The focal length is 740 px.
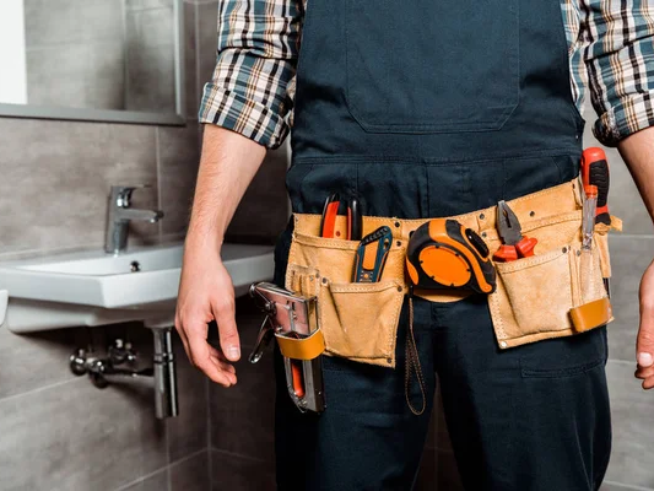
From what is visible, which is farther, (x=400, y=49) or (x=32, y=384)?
(x=32, y=384)

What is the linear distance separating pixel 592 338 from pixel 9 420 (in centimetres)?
124

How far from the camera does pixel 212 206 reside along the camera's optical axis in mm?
987

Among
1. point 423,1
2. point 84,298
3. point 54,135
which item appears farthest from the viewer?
point 54,135

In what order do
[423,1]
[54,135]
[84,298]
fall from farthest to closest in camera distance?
[54,135]
[84,298]
[423,1]

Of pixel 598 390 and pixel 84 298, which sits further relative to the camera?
pixel 84 298

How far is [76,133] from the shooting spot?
1705mm

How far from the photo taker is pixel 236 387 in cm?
207

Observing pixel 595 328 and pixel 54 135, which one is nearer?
pixel 595 328

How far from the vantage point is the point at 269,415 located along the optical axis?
202cm

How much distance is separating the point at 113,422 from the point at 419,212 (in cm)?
123

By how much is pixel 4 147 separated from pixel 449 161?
3.48 ft

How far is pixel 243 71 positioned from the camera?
1030 millimetres

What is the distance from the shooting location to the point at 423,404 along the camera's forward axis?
36.4 inches

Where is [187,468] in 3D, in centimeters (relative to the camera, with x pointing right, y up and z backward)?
(-39, -62, -206)

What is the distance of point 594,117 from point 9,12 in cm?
126

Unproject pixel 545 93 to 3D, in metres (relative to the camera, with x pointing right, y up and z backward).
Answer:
(0.26, 0.18, -0.89)

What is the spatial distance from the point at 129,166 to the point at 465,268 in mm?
1222

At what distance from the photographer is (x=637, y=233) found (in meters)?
1.53

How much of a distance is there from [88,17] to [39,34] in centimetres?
17

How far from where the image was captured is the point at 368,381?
36.6 inches

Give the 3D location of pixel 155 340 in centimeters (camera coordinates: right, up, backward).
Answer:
(-39, -22, -169)

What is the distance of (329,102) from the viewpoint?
37.0 inches
